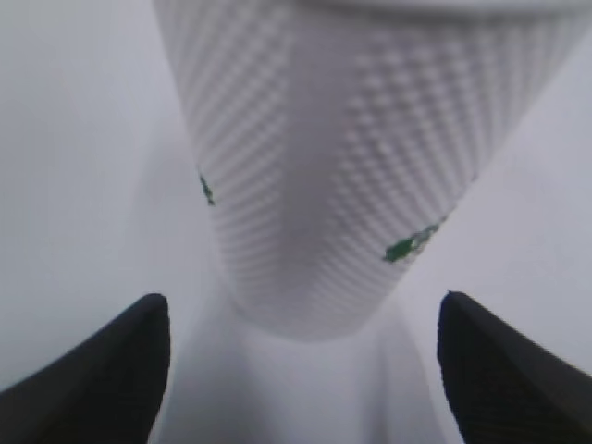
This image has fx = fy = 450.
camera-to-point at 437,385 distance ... 13.0 cm.
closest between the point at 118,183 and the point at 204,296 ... The point at 204,296.
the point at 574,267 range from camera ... 16.3 cm.
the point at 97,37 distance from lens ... 23.6 cm.
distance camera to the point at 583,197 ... 18.8 cm.
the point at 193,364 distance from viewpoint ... 12.7 cm.
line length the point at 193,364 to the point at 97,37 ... 18.5 cm.
